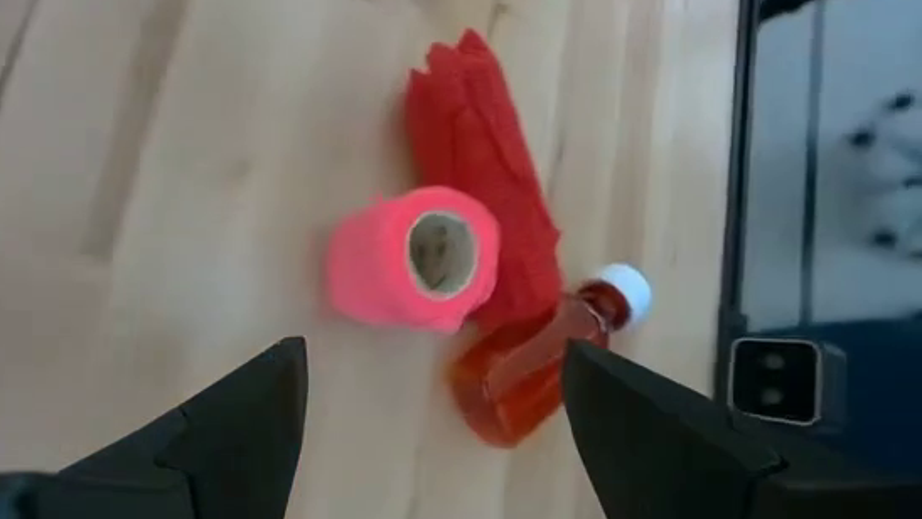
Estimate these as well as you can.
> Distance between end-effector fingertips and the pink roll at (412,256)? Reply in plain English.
It measures 8.0 centimeters.
